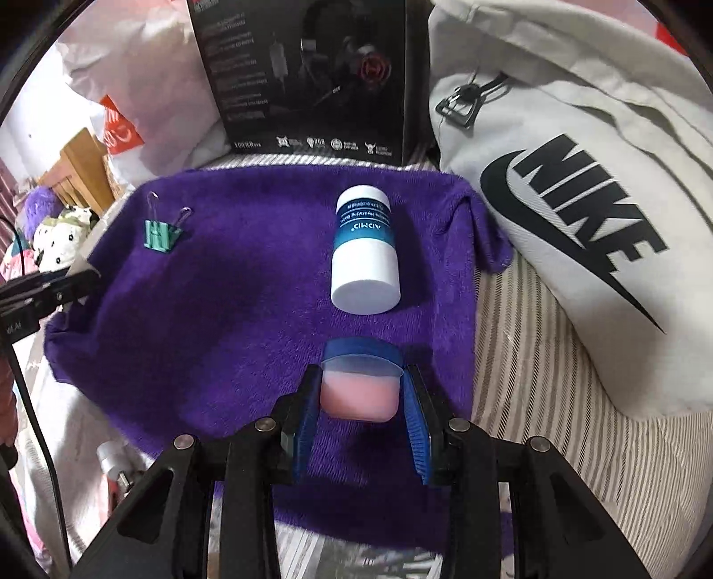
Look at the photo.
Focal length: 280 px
Input: Depth estimate for the point at (142, 215), please. [inches] Number only.
Output: 8.5
Input: What is the distance between the camera and the point at (421, 535)? [inches] Number only.
Output: 3.7
Input: Depth of the point at (316, 146) from the viewer? [inches] Number only.
Output: 9.6
Input: From the camera, how far is the point at (242, 209)? [inches] Number only.
Output: 8.3
Input: Report the depth value at the point at (190, 426). [inches] Number only.
Output: 5.0
Input: Please determine how far apart the point at (190, 426) and the point at (142, 215) are. [inches] Number only.
Output: 9.2
Input: What depth does the camera see the point at (237, 285) at? [inches] Number only.
Output: 6.8
Input: Quick check: how far is the point at (316, 146) from the point at (350, 485)? [inches] Number only.
Output: 11.2
